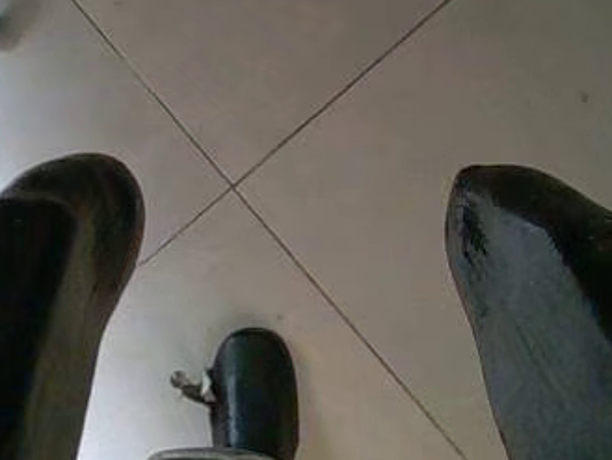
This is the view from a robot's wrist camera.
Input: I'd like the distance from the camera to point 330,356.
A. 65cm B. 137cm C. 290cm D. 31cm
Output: A.
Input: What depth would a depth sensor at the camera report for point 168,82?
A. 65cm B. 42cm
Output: A.
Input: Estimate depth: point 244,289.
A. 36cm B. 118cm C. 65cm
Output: C.
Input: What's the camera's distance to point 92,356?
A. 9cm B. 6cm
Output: A.
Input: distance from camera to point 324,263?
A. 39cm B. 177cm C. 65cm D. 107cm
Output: C.
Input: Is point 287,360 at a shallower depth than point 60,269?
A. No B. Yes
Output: A.
